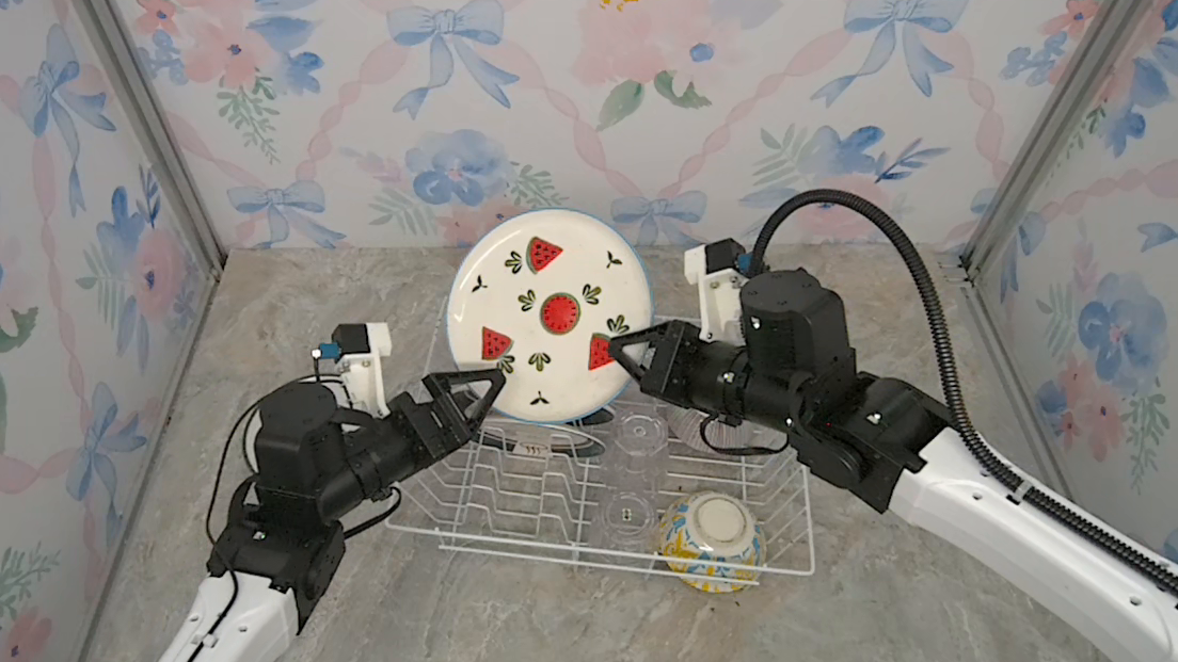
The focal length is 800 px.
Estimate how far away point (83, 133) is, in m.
0.926
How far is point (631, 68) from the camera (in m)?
1.018
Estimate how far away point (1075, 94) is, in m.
0.998
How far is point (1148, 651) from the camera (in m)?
0.433
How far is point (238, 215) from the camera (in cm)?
120.2
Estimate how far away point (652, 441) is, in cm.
89.0
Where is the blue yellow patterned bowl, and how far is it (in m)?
(706, 525), 0.871 m
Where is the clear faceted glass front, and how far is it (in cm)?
(638, 479), 93.8 cm
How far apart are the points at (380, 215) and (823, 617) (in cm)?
81.3
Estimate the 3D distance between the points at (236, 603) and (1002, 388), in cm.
101.1
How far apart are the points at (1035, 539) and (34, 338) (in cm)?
90.1
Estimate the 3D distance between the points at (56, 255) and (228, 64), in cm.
32.1
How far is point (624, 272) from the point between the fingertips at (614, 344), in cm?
6.8
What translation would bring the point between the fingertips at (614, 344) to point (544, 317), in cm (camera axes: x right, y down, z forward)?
-6.4, -2.6, 2.2
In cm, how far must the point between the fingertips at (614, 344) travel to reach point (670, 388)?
11.0
